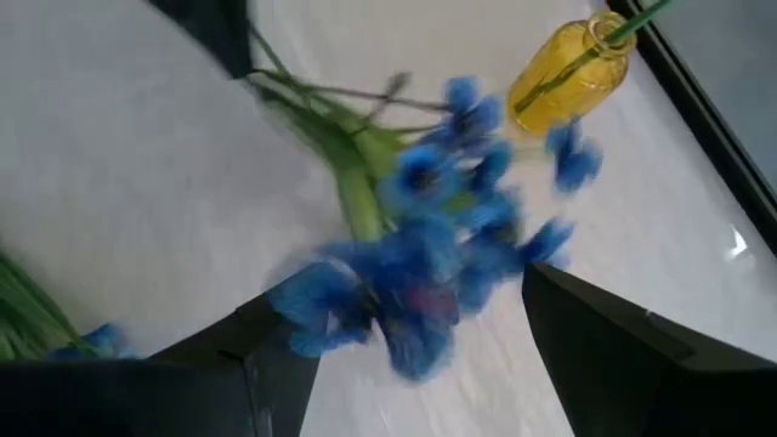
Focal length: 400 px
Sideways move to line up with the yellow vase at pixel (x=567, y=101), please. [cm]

right 12.8 cm

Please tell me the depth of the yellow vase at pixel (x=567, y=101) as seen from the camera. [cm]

30.3 cm

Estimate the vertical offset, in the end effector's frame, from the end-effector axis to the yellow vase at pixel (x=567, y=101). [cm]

up 3.5 cm

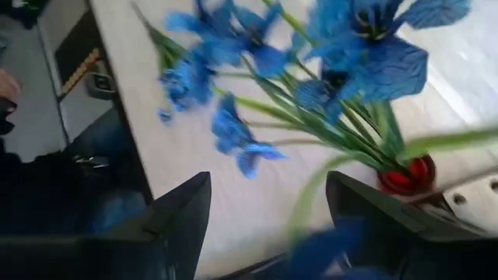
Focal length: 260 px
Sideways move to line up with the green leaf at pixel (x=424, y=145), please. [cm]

right 18.4 cm

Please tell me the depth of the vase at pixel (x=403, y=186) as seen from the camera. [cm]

28.4 cm

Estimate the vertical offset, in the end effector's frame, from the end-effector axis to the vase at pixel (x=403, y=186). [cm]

down 9.1 cm

